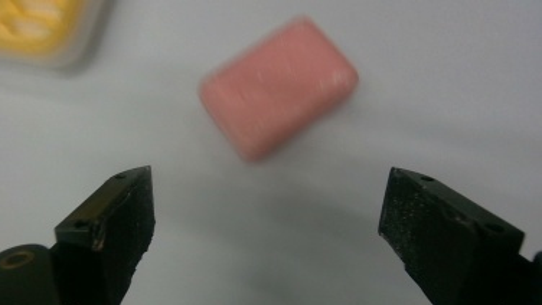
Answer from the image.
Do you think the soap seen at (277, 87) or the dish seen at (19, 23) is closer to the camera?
Closer: the soap

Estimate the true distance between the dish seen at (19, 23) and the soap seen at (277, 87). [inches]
Somewhere around 7.6 inches.

